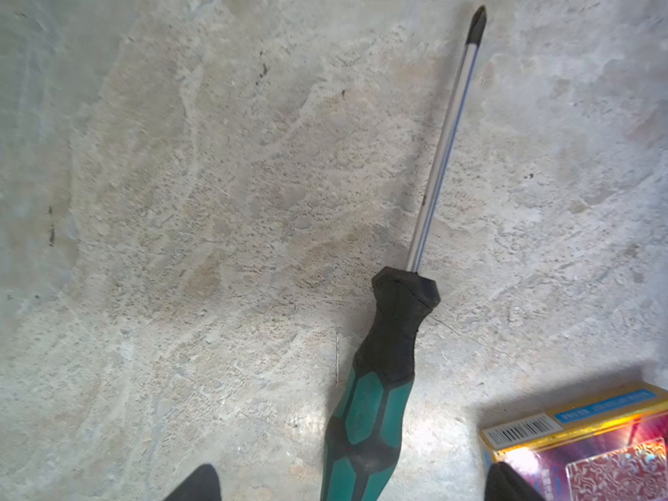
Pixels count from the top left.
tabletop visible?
yes

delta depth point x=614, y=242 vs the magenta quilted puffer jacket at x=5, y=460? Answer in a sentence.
I don't see the magenta quilted puffer jacket anywhere in the frame.

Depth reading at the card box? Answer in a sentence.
From the lens, the card box is about 0.137 m away.

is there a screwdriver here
yes

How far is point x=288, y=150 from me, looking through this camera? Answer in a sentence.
In camera coordinates, point x=288, y=150 has a depth of 0.148 m.

